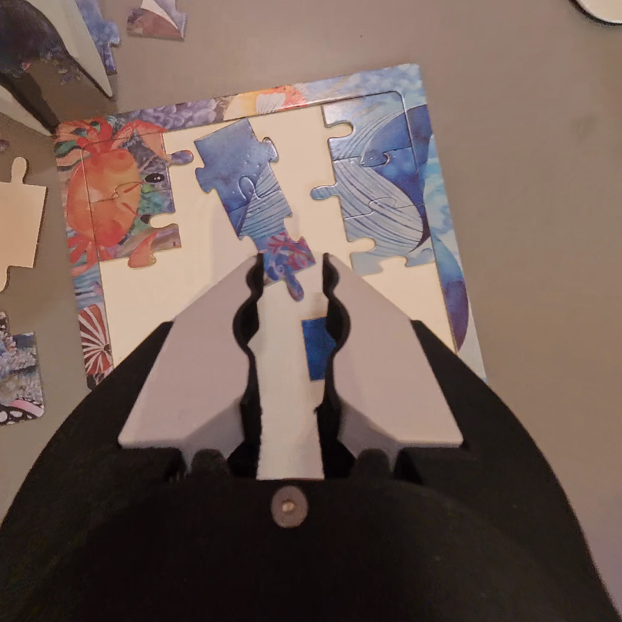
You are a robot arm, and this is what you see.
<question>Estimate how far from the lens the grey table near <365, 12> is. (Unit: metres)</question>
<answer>I'd estimate 0.177 m.</answer>
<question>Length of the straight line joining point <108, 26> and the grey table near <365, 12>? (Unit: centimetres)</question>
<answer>Roughly 15.3 cm in a straight line.</answer>
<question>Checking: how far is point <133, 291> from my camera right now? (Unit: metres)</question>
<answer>Depth: 0.172 m.</answer>
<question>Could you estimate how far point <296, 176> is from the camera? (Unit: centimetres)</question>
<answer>I'd estimate 17.7 cm.</answer>
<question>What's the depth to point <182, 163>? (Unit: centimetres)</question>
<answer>Close to 17.2 cm.</answer>
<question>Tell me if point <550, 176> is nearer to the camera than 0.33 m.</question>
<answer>yes</answer>
